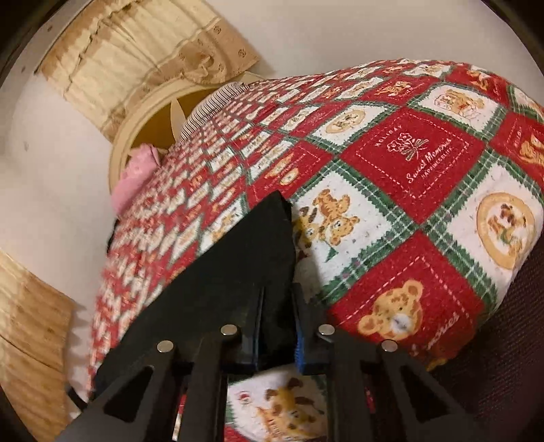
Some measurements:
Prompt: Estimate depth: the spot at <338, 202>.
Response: 5.6 in

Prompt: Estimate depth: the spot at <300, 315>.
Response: 3.5 in

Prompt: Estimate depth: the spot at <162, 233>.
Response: 19.7 in

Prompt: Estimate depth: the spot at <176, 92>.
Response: 51.0 in

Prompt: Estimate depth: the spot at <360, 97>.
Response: 8.8 in

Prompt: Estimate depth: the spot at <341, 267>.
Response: 4.7 in

